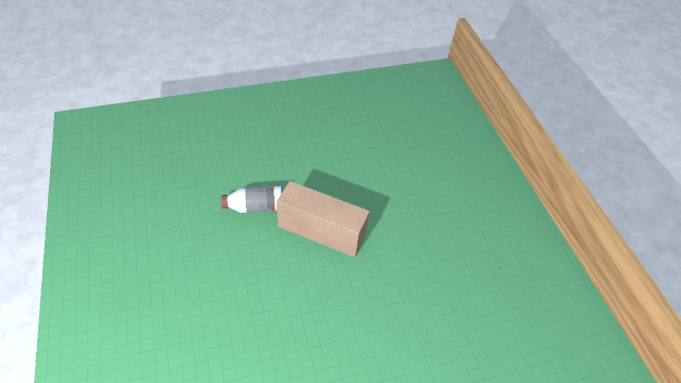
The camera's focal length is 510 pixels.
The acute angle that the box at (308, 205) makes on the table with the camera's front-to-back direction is 71 degrees.
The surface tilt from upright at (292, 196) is 90 degrees.
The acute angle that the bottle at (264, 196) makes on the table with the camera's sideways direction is 7 degrees.
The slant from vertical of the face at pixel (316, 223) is 1 degree.
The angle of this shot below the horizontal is 52 degrees.
